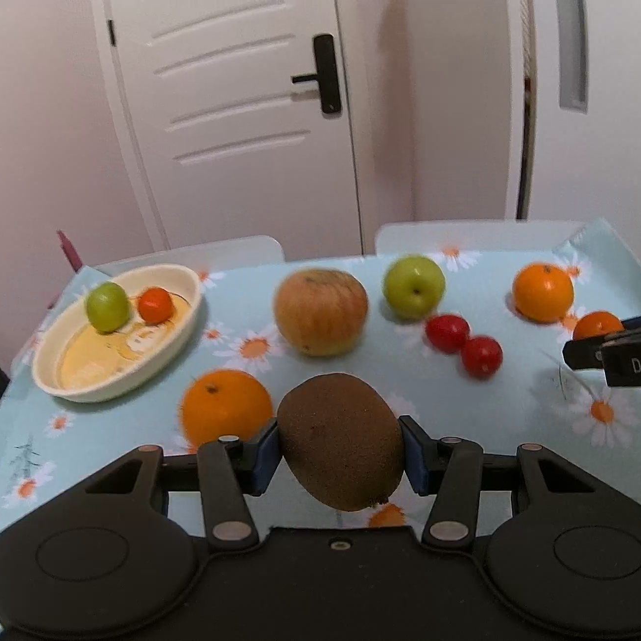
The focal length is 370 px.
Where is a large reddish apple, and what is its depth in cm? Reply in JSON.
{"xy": [320, 310], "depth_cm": 25.2}
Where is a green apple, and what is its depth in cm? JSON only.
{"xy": [414, 285], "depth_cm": 29.0}
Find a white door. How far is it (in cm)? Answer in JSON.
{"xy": [247, 113], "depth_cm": 100.9}
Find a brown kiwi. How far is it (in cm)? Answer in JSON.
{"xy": [340, 438], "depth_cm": 12.2}
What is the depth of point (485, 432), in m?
0.22
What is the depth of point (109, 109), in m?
0.91
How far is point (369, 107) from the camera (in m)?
1.00
